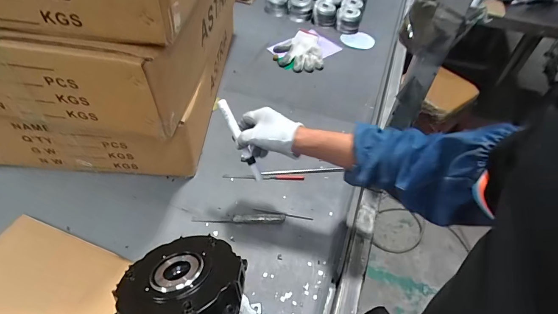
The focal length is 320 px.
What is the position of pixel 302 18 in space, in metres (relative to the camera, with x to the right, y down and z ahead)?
(0.088, -0.526, 1.210)

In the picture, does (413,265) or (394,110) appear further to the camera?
(413,265)

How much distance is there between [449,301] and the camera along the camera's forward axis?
0.241 metres

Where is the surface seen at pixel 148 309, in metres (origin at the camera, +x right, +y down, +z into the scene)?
(-0.168, 0.195, 0.409)

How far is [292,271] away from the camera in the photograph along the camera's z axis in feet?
1.861

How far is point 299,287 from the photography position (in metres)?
0.548

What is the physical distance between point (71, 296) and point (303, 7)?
1.125m

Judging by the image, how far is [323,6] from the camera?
1175 millimetres

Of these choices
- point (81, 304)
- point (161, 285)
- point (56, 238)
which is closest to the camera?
point (161, 285)

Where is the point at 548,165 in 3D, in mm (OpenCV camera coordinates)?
(187, 6, 221)

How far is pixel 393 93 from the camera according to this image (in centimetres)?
96.0

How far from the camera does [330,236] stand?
1.993ft

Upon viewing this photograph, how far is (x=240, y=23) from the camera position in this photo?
110.0 cm

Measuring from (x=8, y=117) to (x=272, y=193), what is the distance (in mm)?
487

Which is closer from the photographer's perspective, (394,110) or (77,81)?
(77,81)

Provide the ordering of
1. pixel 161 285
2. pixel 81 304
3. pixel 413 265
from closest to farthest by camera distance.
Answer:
pixel 161 285 → pixel 81 304 → pixel 413 265

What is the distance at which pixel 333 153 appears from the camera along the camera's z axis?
0.487 m

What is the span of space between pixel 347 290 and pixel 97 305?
0.405 m

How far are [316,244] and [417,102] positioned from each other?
0.311 meters

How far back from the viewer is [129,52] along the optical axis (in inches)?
16.26

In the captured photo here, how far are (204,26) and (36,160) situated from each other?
43.3 centimetres

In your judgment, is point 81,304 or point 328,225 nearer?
point 81,304

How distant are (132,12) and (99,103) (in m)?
0.163
